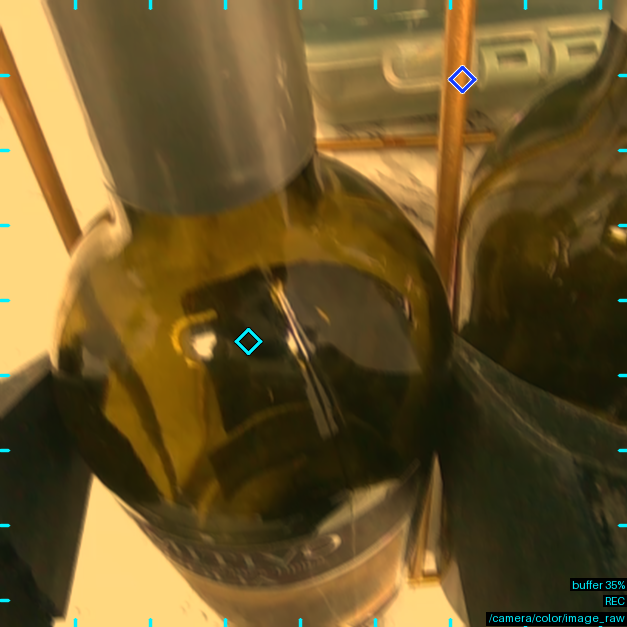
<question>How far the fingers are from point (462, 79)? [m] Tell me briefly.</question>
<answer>Close to 0.076 metres.</answer>
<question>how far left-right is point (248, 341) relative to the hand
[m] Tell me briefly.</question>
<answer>Best guess: 0.002 metres left.</answer>
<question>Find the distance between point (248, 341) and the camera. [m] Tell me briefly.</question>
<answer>Roughly 0.093 metres from the viewpoint.</answer>
